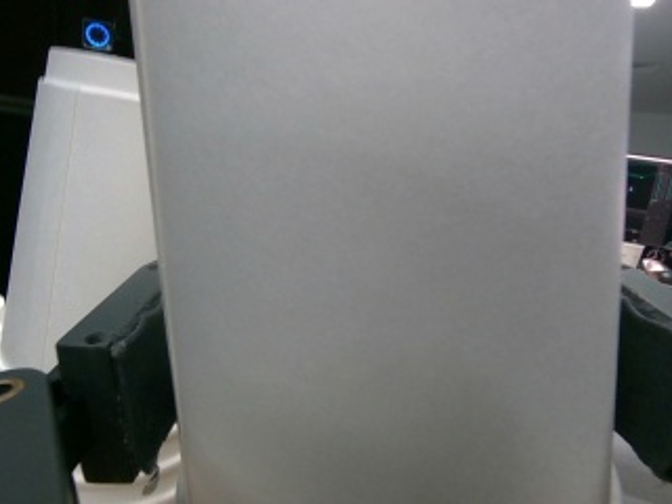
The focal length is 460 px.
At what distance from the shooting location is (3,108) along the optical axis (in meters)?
1.031

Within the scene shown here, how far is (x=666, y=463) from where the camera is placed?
6.8 cm

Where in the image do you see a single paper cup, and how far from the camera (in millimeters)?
[393,253], 53 millimeters

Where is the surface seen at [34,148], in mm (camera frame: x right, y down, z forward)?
(-98, -34, 149)

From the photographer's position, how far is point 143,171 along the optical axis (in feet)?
0.485

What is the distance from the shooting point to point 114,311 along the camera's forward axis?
0.243 ft

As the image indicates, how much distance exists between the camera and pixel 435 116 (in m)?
0.050

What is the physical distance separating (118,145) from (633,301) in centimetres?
14.2

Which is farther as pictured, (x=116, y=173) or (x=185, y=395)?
(x=116, y=173)

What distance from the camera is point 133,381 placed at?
0.224 feet

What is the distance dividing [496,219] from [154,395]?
59mm

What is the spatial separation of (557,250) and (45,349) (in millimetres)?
160

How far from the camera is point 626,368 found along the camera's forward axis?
2.92 inches

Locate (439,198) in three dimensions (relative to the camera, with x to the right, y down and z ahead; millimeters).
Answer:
(12, -6, 51)

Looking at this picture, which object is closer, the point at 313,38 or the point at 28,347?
the point at 313,38

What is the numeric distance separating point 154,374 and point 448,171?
0.056 m

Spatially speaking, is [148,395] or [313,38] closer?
[313,38]

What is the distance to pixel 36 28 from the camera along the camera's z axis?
1.077 metres
